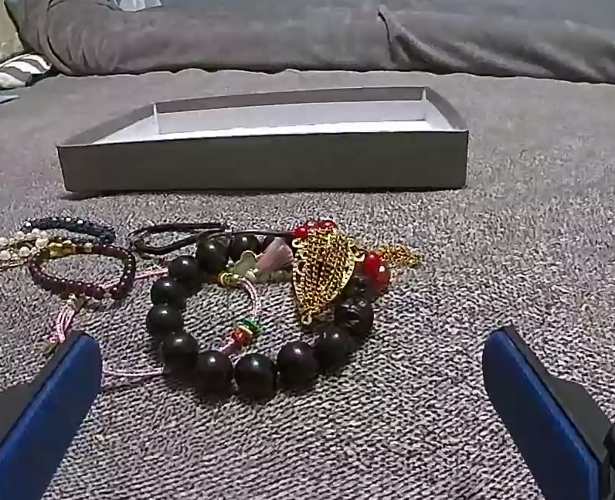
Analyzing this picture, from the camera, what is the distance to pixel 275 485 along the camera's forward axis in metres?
0.131

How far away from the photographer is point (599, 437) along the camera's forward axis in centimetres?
7.1

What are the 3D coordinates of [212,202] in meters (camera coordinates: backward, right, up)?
(-0.296, -0.060, 0.030)

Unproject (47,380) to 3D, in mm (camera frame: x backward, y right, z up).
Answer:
(-86, -53, -28)

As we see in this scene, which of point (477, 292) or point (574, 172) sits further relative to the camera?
point (574, 172)

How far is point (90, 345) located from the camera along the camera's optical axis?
105 millimetres

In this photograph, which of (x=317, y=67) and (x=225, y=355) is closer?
(x=225, y=355)

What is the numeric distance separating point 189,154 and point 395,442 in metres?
0.229

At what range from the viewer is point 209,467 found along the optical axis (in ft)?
0.448

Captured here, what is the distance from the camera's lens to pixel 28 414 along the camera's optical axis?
2.95 inches

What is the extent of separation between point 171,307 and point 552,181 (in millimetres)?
258

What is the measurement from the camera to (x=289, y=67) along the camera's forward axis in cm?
87.5

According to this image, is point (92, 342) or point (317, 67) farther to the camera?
point (317, 67)

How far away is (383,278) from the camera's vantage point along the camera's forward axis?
189 millimetres

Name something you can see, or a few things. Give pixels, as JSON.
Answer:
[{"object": "large dark bead bracelet", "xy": [246, 340]}]

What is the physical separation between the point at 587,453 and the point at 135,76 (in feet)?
3.524

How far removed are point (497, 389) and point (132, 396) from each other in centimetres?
12.3

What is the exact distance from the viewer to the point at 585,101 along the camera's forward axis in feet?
1.764
